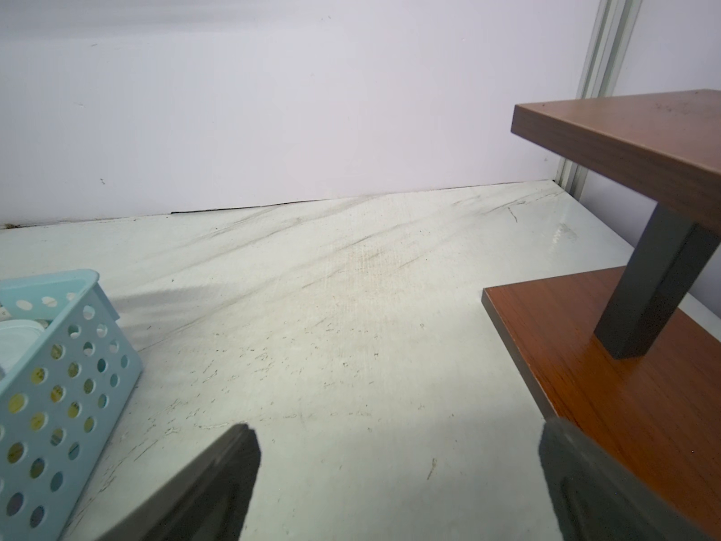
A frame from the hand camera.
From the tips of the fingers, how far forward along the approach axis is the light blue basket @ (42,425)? Approx. 4.1 centimetres
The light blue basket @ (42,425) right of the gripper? Nope
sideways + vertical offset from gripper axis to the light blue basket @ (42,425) Left: 18.3 centimetres, down: 5.1 centimetres
